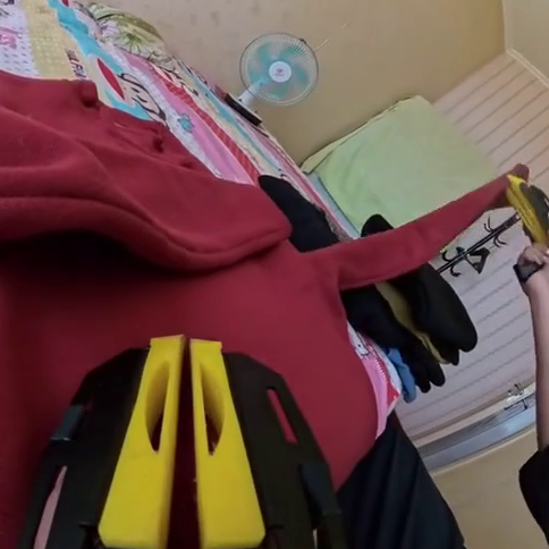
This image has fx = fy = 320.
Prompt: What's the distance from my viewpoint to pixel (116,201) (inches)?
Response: 4.8 in

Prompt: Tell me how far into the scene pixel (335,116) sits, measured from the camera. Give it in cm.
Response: 234.8 cm

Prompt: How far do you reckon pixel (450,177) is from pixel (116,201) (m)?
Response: 2.651 m

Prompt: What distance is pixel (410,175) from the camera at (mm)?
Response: 2327 mm

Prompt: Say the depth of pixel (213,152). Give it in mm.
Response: 619 mm

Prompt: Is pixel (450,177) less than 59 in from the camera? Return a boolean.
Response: false

